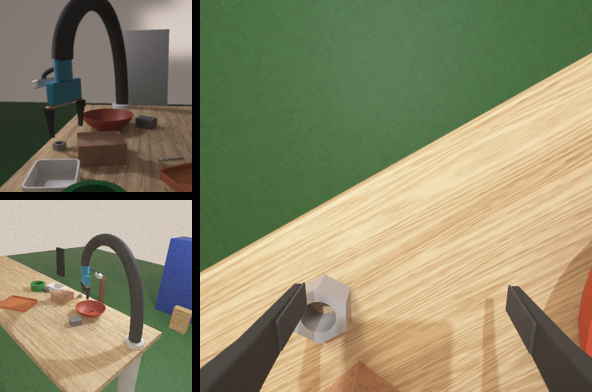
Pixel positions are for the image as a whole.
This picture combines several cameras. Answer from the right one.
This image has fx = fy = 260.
For the TCP to reach the nut, what translation is needed in the TCP frame? Measure in centimeters. -> Left by 5.4 centimetres, down by 3.2 centimetres, forward by 2.0 centimetres
